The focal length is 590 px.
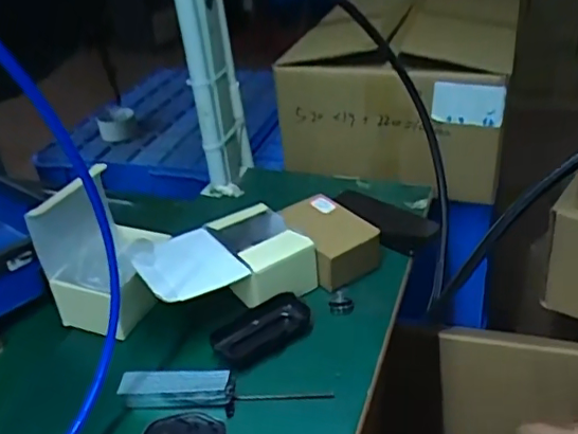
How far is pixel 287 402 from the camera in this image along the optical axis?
1.887 ft

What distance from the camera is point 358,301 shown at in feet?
2.28

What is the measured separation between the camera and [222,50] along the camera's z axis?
827 mm

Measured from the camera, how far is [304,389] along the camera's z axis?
0.59 meters

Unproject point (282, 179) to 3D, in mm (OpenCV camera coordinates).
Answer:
(-11, -61, 959)

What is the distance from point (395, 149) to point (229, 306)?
47.2cm

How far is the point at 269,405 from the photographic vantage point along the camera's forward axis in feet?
1.88

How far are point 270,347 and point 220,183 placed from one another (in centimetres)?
35.1

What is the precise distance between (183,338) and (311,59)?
18.67 inches

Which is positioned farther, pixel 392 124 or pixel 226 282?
pixel 392 124

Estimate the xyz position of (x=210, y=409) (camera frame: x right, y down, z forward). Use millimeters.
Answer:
(-77, 187, 575)

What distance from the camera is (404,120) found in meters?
0.90

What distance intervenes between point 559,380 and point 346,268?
19.46 inches

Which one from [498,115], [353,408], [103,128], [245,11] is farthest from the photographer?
[245,11]

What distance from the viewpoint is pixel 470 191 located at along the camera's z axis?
0.95m

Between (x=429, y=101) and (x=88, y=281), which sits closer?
(x=88, y=281)

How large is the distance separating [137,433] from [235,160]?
50.8 centimetres

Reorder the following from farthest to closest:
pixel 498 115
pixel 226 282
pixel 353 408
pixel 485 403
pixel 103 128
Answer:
pixel 103 128
pixel 485 403
pixel 498 115
pixel 226 282
pixel 353 408

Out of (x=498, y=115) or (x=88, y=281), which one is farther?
(x=498, y=115)

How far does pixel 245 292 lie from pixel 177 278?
81 millimetres

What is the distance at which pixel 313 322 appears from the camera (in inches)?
25.99

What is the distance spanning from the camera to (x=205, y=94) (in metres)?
0.84

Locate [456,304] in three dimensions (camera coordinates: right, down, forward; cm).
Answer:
(30.5, 15.9, 107.6)
